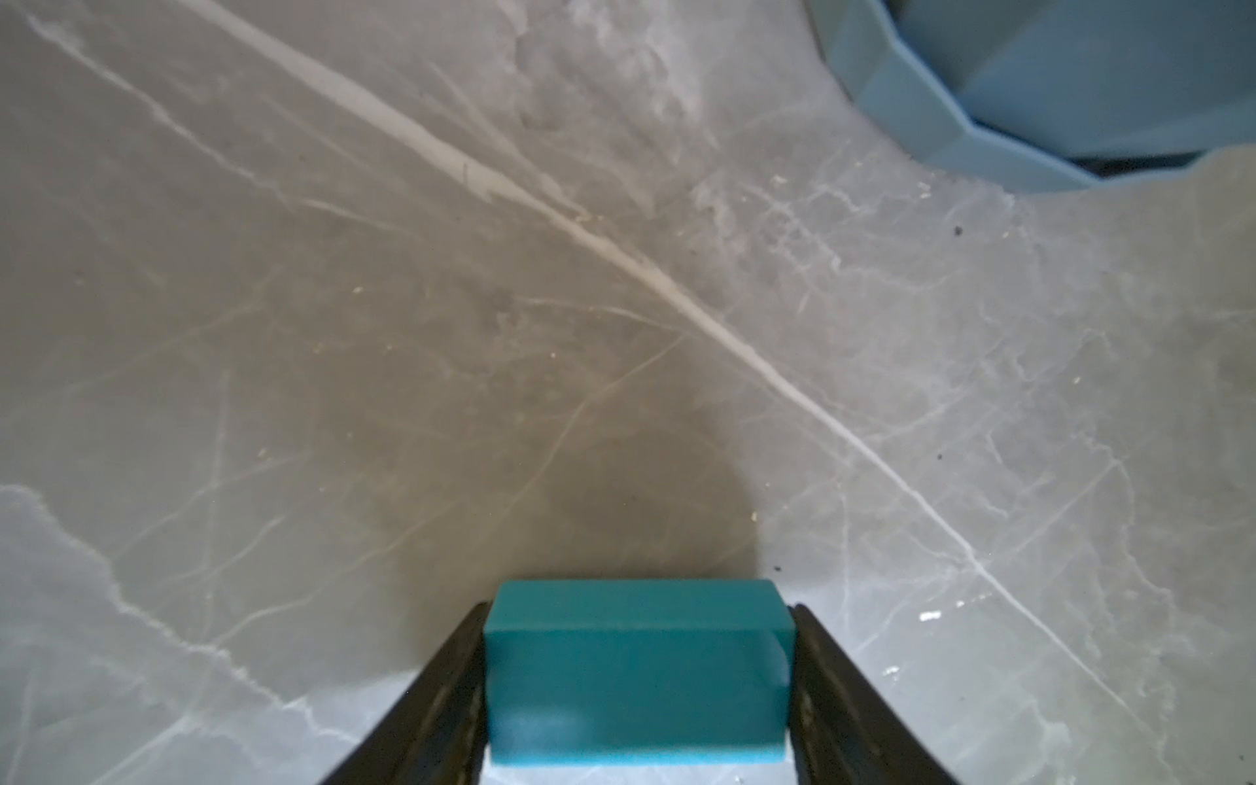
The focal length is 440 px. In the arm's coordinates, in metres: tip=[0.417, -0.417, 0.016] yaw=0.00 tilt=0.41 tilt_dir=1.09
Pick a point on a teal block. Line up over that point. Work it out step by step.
Teal block: pixel (634, 672)
Where the gripper would land: (631, 628)
Error right in the picture ≈ -0.002 m
Error up in the picture ≈ 0.000 m
Picture right, in the arm's axes = (cos(yaw), sin(yaw)) = (cos(0.00), sin(0.00)) = (1.000, 0.000)
Picture up, in the arm's axes = (-sin(yaw), cos(yaw)) = (0.000, 1.000)
Move = error right × picture right + error up × picture up = -0.002 × (1.000, 0.000) + 0.000 × (0.000, 1.000) = (-0.002, 0.000) m
New position = tip + move = (0.417, -0.417) + (-0.002, 0.000) = (0.415, -0.417) m
Length of the move = √((-0.002)² + 0.000²) = 0.002 m
Lined up before the move (within 0.02 m)? 0.002 < 0.02, so yes
